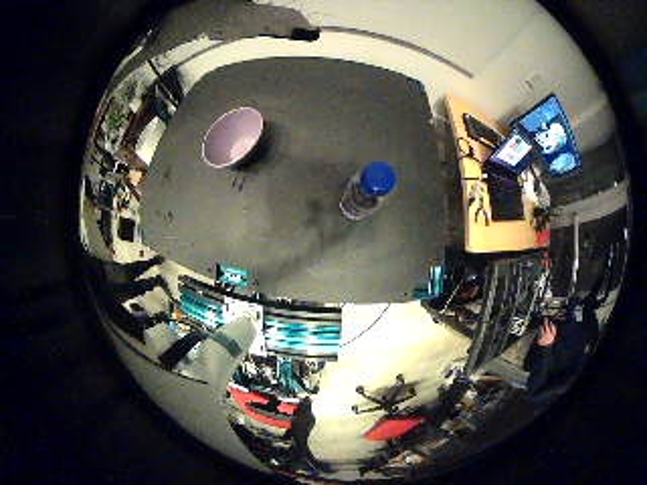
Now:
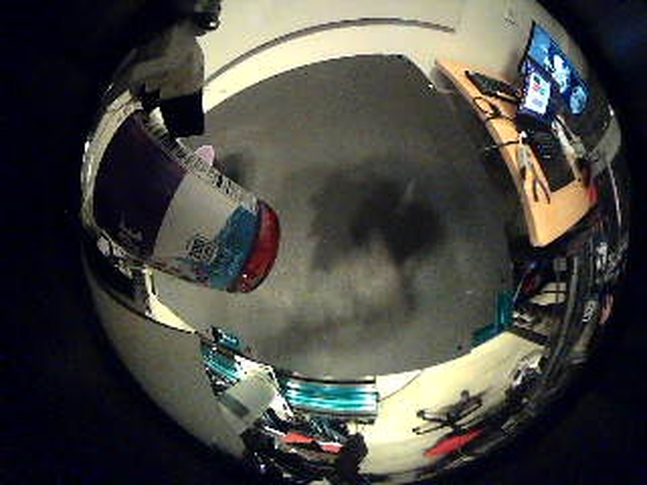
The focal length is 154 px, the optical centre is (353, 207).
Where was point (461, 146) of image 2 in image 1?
[434, 171]
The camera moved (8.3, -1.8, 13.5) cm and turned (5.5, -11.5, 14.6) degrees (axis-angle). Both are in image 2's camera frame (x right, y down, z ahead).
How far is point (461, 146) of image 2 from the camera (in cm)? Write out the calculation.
Match in image 1: (434, 171)
Lens distortion: too large to triangulate
Depth ≈ 25.3 cm
